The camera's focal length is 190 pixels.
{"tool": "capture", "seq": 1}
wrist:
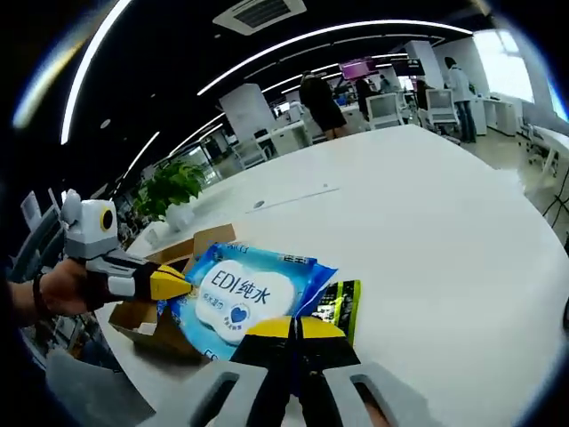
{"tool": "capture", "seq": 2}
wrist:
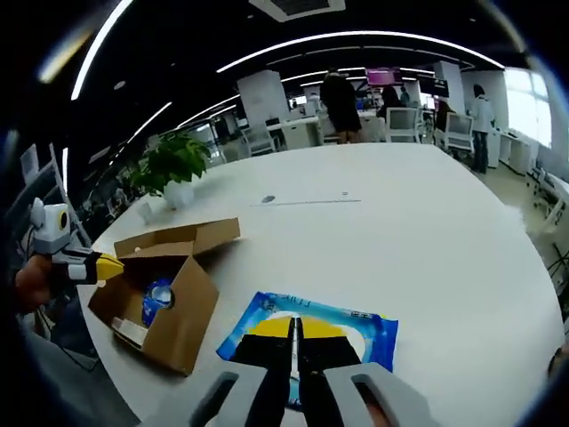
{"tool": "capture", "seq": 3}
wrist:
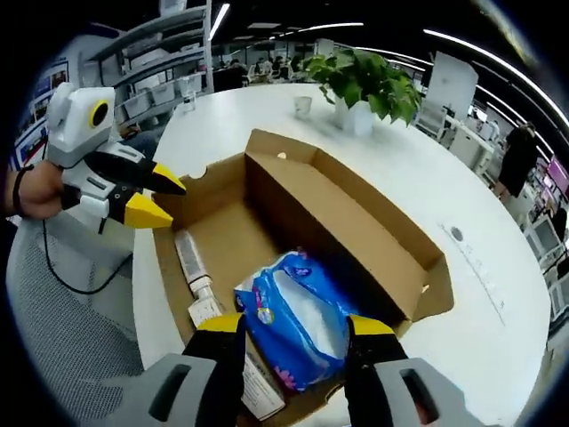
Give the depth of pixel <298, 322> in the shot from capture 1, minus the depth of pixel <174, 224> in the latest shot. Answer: -14.4 centimeters
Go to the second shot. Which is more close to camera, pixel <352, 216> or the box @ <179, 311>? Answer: the box @ <179, 311>
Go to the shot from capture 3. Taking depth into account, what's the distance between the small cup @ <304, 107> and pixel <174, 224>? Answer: 57.8 centimeters
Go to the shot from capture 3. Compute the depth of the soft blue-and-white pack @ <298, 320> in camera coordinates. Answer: 15.0 centimeters
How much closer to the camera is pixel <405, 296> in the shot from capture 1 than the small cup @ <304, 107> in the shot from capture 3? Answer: 38.6 centimeters
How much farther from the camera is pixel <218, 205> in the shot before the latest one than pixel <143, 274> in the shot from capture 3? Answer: 38.2 centimeters
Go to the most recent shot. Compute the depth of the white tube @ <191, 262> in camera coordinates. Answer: 20.6 centimeters
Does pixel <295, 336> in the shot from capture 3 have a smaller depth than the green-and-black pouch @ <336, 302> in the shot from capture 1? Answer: yes
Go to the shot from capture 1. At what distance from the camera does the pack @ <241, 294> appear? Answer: 14.9 centimeters
